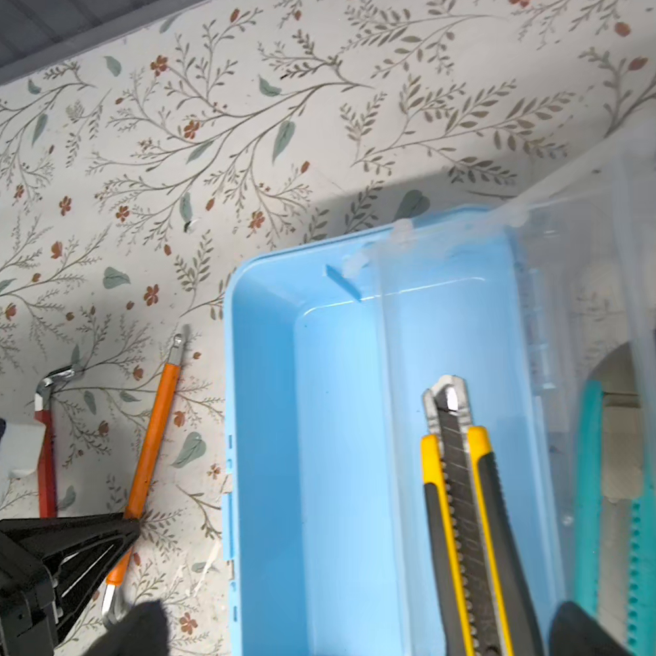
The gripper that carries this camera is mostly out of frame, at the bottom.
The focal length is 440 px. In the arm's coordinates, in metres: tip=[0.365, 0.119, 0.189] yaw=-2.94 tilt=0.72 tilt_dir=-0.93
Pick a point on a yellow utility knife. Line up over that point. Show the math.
Yellow utility knife: pixel (473, 537)
Going straight down, the gripper lands at: (431, 548)
Gap right in the image ≈ 0.016 m
Gap up in the image ≈ 0.004 m
Image right, in the arm's axes = (cos(yaw), sin(yaw)) = (cos(-2.94), sin(-2.94)) = (-0.980, -0.200)
Image up, in the arm's axes = (-sin(yaw), cos(yaw)) = (0.200, -0.980)
Move = gap right * image right + gap up * image up = 0.016 * (-0.980, -0.200) + 0.004 * (0.200, -0.980) = (-0.015, -0.007) m
Goal = tip + move = (0.365, 0.119) + (-0.015, -0.007) = (0.350, 0.112) m
Length of the move = sqrt((-0.015)^2 + (-0.007)^2) = 0.017 m
Already lined up (within 0.02 m)? 0.017 < 0.02, so yes
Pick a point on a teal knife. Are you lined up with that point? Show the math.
Teal knife: pixel (612, 469)
Going straight down, the gripper lands at: (431, 548)
Gap right in the image ≈ 0.066 m
Gap up in the image ≈ 0.029 m
Image right, in the arm's axes = (cos(yaw), sin(yaw)) = (cos(-2.94), sin(-2.94)) = (-0.980, -0.200)
Image up, in the arm's axes = (-sin(yaw), cos(yaw)) = (0.200, -0.980)
Move = gap right * image right + gap up * image up = 0.066 * (-0.980, -0.200) + 0.029 * (0.200, -0.980) = (-0.059, -0.042) m
Goal = tip + move = (0.365, 0.119) + (-0.059, -0.042) = (0.306, 0.077) m
Length of the move = sqrt((-0.059)^2 + (-0.042)^2) = 0.072 m
Lined up (within 0.02 m)? 0.072 >= 0.02, so no
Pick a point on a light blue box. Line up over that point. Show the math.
Light blue box: pixel (317, 469)
Going straight down, the gripper lands at: (431, 548)
Gap right in the image ≈ -0.090 m
Gap up in the image ≈ 0.027 m
Image right, in the arm's axes = (cos(yaw), sin(yaw)) = (cos(-2.94), sin(-2.94)) = (-0.980, -0.200)
Image up, in the arm's axes = (-sin(yaw), cos(yaw)) = (0.200, -0.980)
Move = gap right * image right + gap up * image up = -0.090 * (-0.980, -0.200) + 0.027 * (0.200, -0.980) = (0.094, -0.008) m
Goal = tip + move = (0.365, 0.119) + (0.094, -0.008) = (0.459, 0.111) m
Length of the move = sqrt(0.094^2 + (-0.008)^2) = 0.094 m
Already lined up (within 0.02 m)? 0.094 >= 0.02, so no
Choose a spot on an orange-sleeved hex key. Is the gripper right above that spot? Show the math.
Orange-sleeved hex key: pixel (153, 442)
Going straight down, the gripper lands at: (431, 548)
Gap right in the image ≈ -0.223 m
Gap up in the image ≈ 0.046 m
Image right, in the arm's axes = (cos(yaw), sin(yaw)) = (cos(-2.94), sin(-2.94)) = (-0.980, -0.200)
Image up, in the arm's axes = (-sin(yaw), cos(yaw)) = (0.200, -0.980)
Move = gap right * image right + gap up * image up = -0.223 * (-0.980, -0.200) + 0.046 * (0.200, -0.980) = (0.228, 0.000) m
Goal = tip + move = (0.365, 0.119) + (0.228, 0.000) = (0.593, 0.119) m
Length of the move = sqrt(0.228^2 + 0.000^2) = 0.228 m
Lined up (within 0.02 m)? 0.228 >= 0.02, so no
